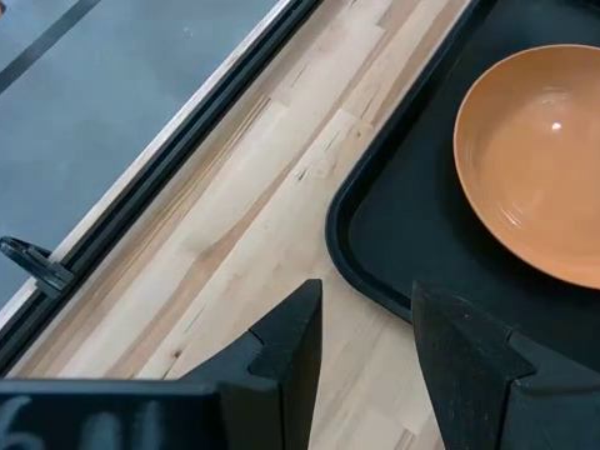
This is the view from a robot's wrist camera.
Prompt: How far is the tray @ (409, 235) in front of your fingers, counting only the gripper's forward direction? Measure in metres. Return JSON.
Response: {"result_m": 0.26}

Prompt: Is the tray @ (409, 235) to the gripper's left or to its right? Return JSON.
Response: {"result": "right"}

